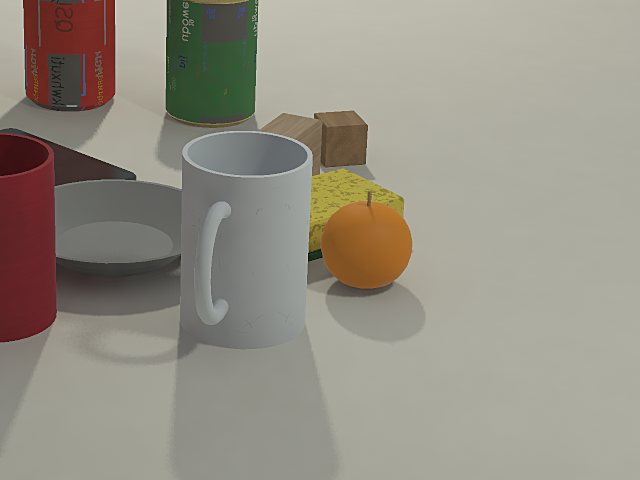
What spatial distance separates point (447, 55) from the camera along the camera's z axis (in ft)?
5.32

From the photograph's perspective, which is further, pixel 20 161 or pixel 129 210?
pixel 129 210

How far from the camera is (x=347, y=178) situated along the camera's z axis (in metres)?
1.25

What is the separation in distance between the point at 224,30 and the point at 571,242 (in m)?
0.34

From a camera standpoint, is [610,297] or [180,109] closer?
[610,297]

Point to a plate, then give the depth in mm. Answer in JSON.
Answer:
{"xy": [117, 226], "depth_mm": 1212}

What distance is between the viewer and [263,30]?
1.67 m

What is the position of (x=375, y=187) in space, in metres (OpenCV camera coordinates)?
(0.039, -0.037, 1.235)

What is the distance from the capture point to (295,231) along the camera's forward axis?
104.5cm

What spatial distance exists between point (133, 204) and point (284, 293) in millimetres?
214

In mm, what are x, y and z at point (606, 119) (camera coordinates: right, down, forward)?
(243, -102, 1476)

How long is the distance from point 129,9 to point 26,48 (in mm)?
297

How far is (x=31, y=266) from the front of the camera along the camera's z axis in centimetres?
104.5

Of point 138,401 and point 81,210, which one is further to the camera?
point 81,210

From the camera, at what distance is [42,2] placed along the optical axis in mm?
1395

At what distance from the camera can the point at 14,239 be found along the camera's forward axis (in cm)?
103.1

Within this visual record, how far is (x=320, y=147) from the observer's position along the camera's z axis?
130.7 centimetres

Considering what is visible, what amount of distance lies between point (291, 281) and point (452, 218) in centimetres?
23.9
